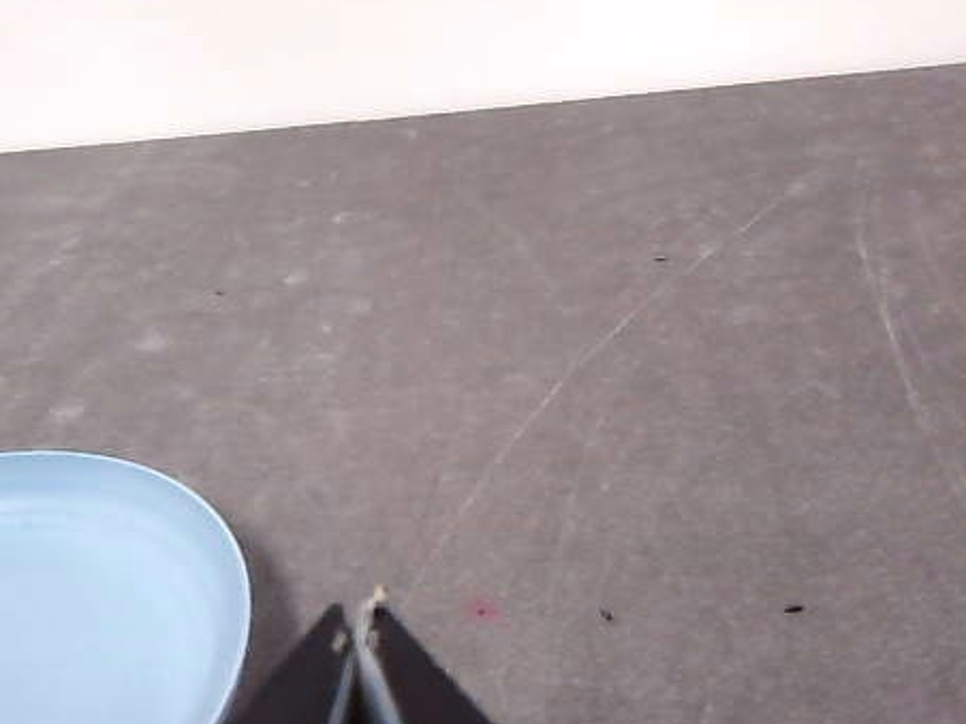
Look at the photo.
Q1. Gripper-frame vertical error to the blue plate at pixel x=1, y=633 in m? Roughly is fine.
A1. Down: 0.10 meters

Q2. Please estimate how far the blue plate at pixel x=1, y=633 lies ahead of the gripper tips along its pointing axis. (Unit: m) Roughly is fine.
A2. Around 0.15 meters

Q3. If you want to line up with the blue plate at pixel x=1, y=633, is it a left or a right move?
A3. Left

